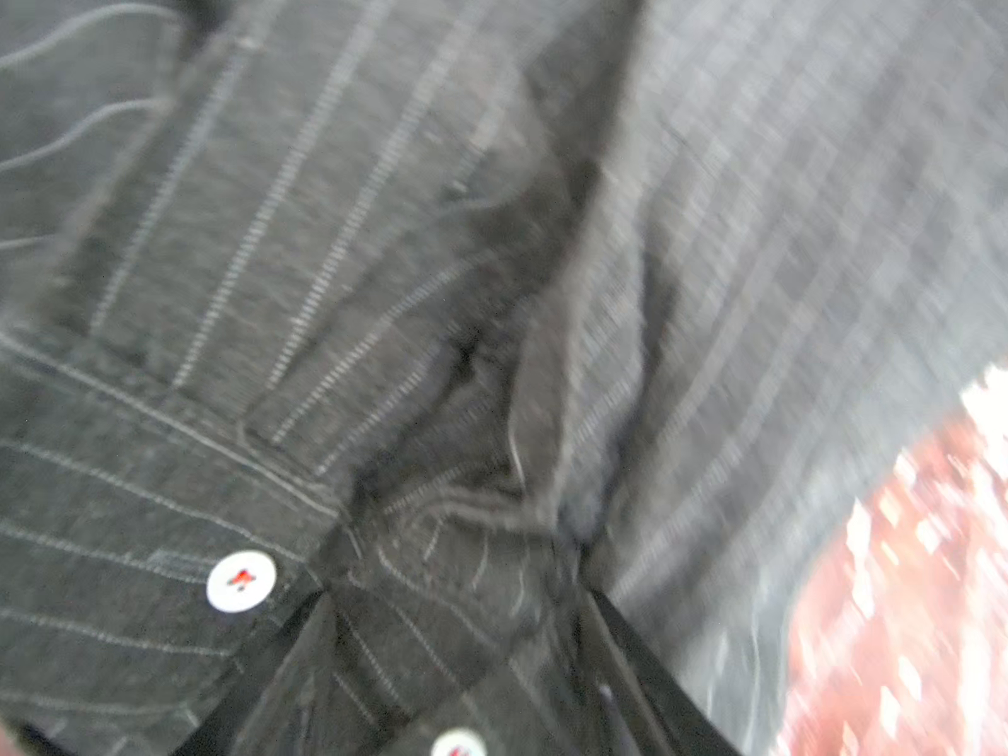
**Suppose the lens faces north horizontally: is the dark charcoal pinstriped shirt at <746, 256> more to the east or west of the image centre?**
East.

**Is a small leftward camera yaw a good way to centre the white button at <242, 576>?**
Yes.

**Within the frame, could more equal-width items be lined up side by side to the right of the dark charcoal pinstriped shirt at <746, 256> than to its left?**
No.

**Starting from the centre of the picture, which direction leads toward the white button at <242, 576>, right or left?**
Left.

